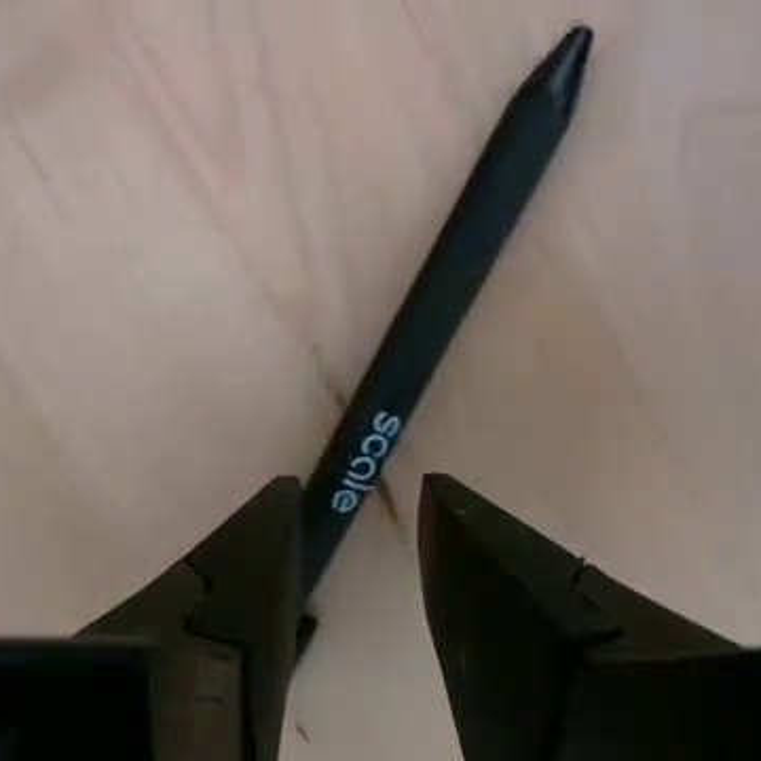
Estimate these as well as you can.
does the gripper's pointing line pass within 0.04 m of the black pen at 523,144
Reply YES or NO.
NO.
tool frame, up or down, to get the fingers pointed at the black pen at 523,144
Up.
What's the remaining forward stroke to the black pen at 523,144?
0.012 m.
